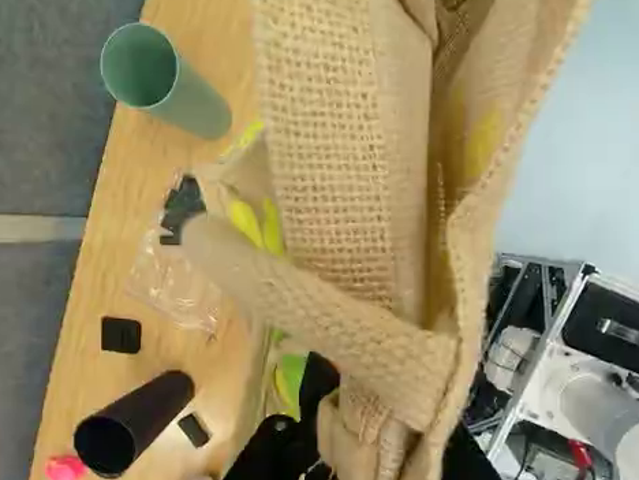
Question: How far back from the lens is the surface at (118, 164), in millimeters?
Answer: It's about 595 mm away.

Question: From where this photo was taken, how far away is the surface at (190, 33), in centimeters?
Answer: Its depth is about 57.1 cm.

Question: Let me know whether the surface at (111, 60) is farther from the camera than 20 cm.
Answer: Yes

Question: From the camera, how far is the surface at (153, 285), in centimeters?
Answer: It's about 58.8 cm away.

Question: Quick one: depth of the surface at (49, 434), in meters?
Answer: Somewhere near 0.631 m.

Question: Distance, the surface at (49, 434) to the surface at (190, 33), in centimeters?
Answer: approx 75.5 cm

